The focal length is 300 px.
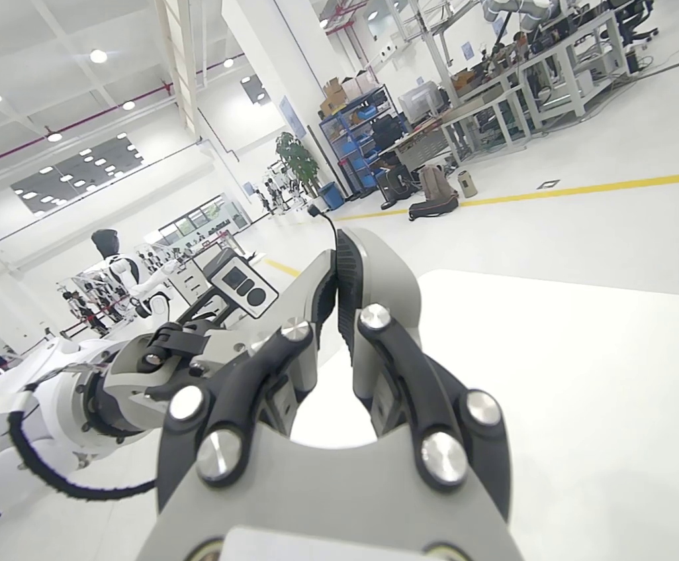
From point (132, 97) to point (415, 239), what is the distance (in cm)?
780.5

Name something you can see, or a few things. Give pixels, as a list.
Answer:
- zip tie [314, 210]

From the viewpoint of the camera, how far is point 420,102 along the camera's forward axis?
4068mm

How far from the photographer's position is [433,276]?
0.738 m

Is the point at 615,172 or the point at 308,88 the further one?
the point at 308,88

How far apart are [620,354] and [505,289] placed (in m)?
0.203

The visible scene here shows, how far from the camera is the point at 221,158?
6.991 m

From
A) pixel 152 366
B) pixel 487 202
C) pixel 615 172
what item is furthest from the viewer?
pixel 487 202

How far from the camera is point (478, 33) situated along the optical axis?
4.259 m

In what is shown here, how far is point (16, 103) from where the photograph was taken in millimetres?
4883

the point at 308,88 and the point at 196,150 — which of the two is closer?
the point at 308,88

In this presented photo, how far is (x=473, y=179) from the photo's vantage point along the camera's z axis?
328.7 cm

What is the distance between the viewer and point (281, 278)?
390.2 cm

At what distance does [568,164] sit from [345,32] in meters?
6.240

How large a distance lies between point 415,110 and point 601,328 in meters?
4.577

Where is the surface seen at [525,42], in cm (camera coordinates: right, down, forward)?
(226.4, -289.9, 330.5)

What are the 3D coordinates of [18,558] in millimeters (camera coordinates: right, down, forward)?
(-1971, 1683, 1952)

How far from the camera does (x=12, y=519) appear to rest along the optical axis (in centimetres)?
239.1
